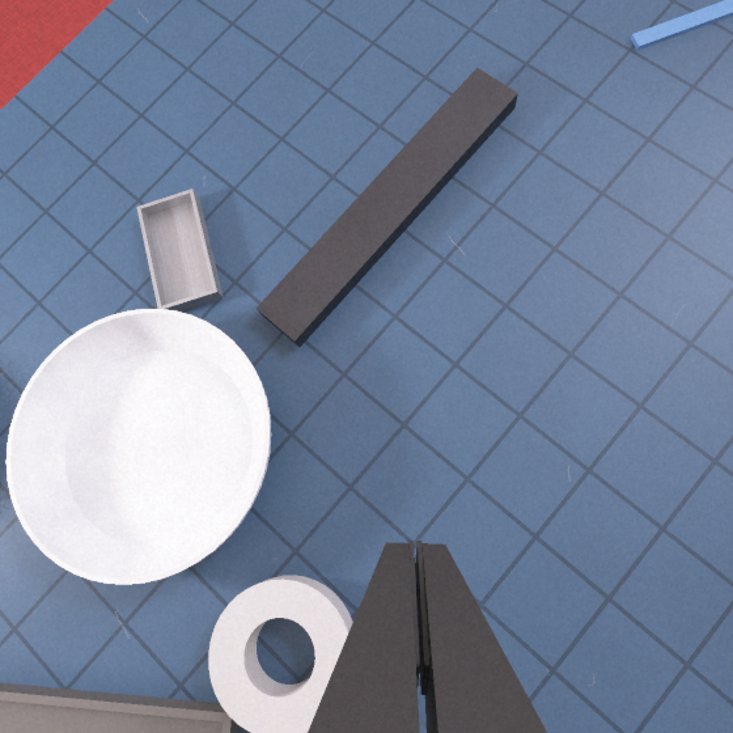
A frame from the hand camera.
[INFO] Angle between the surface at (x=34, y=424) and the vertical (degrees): 25
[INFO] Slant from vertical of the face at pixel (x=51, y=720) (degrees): 90
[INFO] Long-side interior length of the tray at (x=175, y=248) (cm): 6
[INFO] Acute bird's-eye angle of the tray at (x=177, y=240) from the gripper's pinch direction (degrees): 72
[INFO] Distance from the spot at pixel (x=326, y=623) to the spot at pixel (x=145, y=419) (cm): 14
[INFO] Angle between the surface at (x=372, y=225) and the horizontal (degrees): 0
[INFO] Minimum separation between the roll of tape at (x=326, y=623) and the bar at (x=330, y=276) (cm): 11
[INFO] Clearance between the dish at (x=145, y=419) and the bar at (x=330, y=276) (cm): 2
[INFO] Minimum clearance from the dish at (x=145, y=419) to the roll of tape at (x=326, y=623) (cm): 2
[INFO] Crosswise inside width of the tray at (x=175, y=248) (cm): 3
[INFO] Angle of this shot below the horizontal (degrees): 75
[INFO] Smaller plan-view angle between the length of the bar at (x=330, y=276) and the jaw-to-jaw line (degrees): 50
